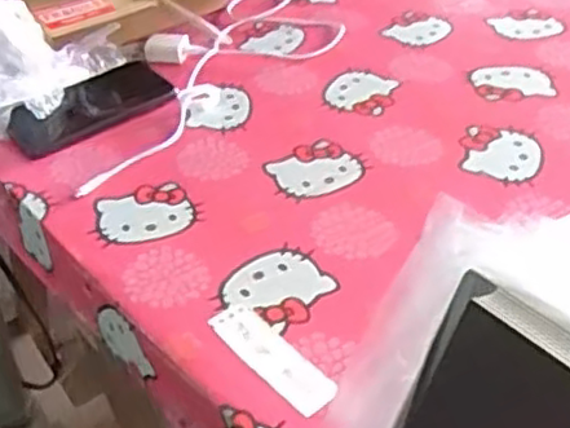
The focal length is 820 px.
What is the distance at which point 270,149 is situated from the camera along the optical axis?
749 millimetres

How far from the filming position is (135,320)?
1.941 feet

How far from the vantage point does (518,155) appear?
729mm

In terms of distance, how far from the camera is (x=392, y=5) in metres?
0.99

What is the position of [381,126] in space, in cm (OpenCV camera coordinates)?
(9.2, -8.3, 78.0)

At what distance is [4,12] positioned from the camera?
745 mm

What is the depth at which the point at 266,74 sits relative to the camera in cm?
86.4

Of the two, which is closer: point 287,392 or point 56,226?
point 287,392

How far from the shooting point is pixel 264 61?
2.902ft

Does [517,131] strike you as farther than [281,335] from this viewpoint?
Yes

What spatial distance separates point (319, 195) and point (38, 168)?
10.04 inches

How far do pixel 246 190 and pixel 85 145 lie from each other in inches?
6.53

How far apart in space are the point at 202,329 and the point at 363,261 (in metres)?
0.13

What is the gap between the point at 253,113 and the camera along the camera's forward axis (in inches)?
31.57

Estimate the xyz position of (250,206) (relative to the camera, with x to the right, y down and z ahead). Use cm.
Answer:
(-2.9, -0.7, 69.1)

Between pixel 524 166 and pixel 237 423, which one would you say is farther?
pixel 524 166

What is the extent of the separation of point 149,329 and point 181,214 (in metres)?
0.13

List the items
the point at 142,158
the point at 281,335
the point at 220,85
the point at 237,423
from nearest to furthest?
the point at 237,423
the point at 281,335
the point at 142,158
the point at 220,85

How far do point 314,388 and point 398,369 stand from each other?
147mm

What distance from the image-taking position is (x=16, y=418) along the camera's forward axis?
97.9cm

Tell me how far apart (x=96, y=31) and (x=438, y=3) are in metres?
0.42

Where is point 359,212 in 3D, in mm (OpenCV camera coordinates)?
(61, -1, 675)

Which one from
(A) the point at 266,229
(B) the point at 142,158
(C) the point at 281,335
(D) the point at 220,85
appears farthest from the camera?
(D) the point at 220,85
